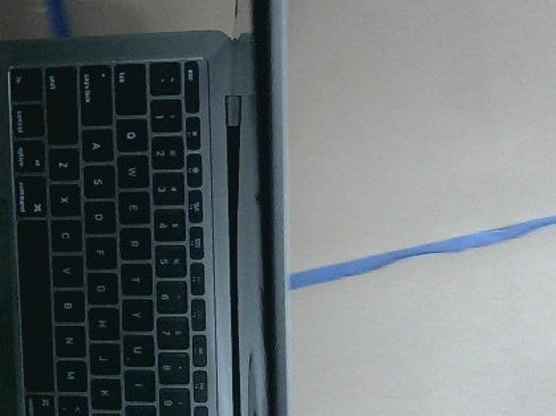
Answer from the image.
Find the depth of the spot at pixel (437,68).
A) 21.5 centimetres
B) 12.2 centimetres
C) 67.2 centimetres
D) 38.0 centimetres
D

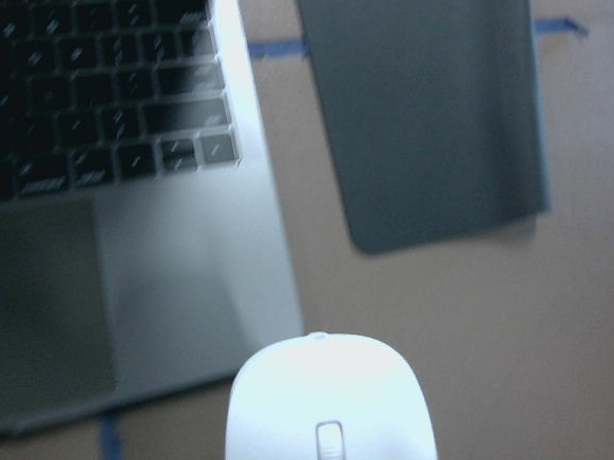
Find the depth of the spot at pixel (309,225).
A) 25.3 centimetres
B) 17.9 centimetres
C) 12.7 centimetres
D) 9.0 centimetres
A

